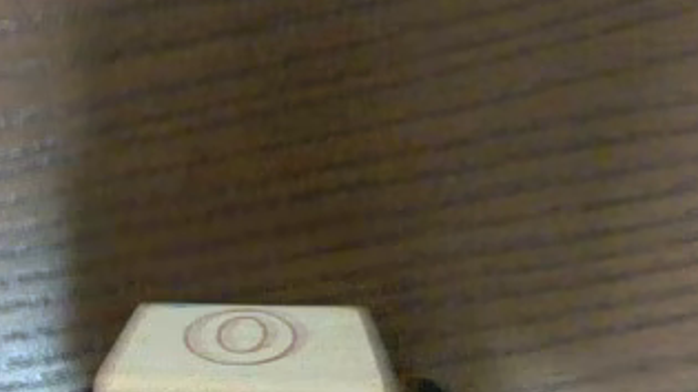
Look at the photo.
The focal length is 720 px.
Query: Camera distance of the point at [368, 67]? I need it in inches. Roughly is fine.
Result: 4
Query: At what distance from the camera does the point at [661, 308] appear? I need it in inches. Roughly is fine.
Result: 4
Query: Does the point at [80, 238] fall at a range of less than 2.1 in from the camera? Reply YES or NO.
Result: NO
